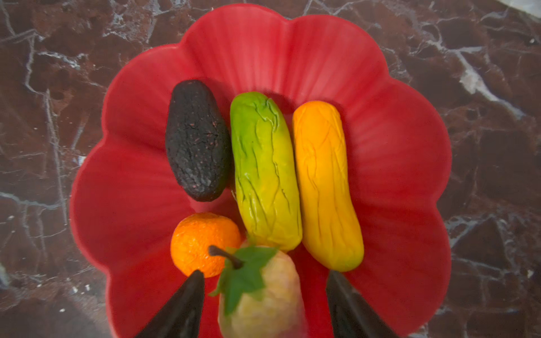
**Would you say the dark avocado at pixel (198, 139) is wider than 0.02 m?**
Yes.

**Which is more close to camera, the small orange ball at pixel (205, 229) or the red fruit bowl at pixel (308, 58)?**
The small orange ball.

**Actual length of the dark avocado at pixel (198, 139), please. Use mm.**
Roughly 90 mm.

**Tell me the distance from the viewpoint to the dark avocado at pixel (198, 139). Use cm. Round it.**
Roughly 14 cm.

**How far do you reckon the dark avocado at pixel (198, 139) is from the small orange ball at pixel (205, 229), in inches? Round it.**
Roughly 2 in.

